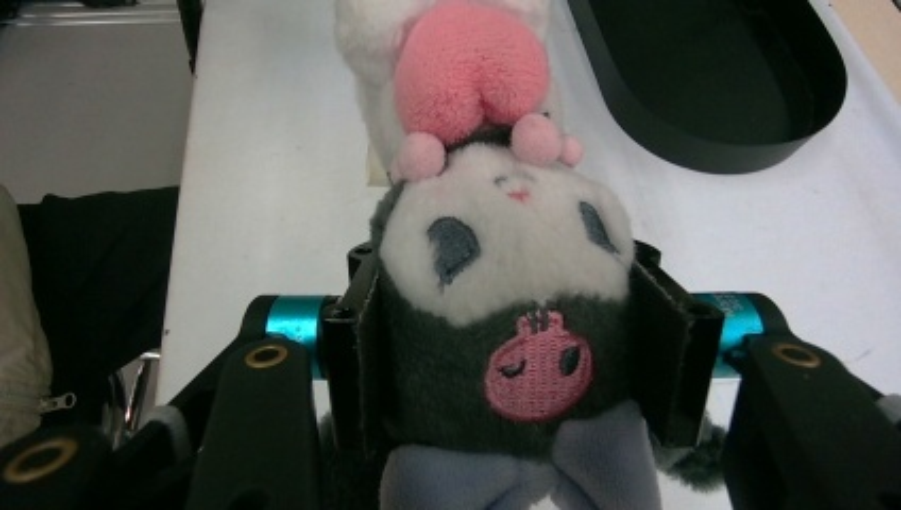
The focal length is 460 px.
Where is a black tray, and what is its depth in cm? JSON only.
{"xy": [721, 75], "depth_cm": 33.8}
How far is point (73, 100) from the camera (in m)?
1.131
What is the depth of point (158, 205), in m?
0.411
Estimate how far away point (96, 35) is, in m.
1.227
